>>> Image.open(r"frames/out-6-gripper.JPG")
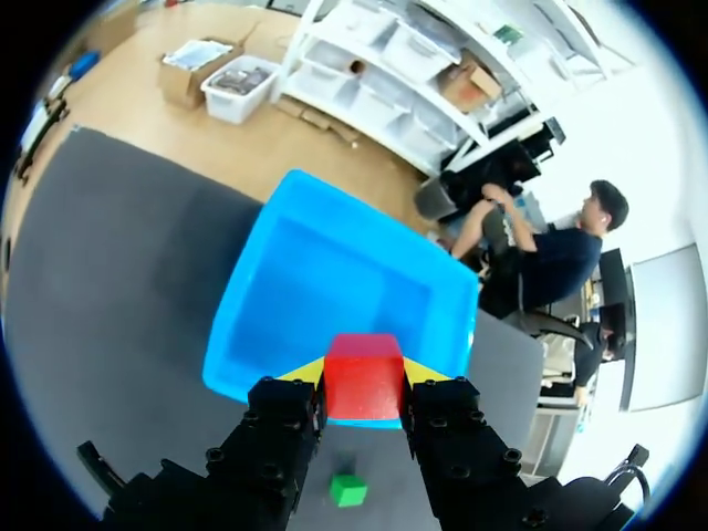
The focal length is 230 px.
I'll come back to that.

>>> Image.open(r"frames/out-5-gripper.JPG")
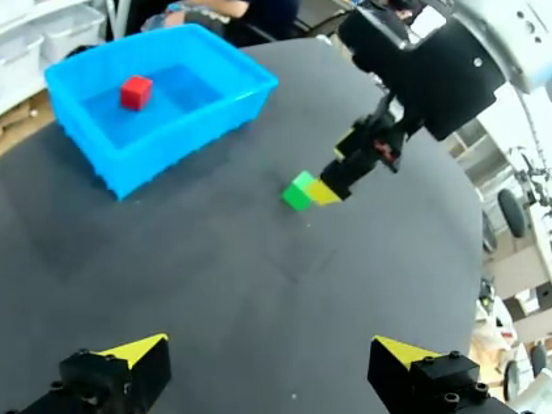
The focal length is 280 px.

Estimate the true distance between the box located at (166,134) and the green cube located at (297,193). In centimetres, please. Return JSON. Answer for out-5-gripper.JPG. {"estimate_cm": 15.5}
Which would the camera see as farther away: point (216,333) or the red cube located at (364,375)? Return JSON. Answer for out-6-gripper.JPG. {"estimate": "point (216,333)"}
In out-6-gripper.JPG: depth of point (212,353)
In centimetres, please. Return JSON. {"estimate_cm": 11.3}
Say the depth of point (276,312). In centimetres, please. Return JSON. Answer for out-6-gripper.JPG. {"estimate_cm": 20.1}
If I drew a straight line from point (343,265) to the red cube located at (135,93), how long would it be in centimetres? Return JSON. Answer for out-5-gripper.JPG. {"estimate_cm": 31.5}
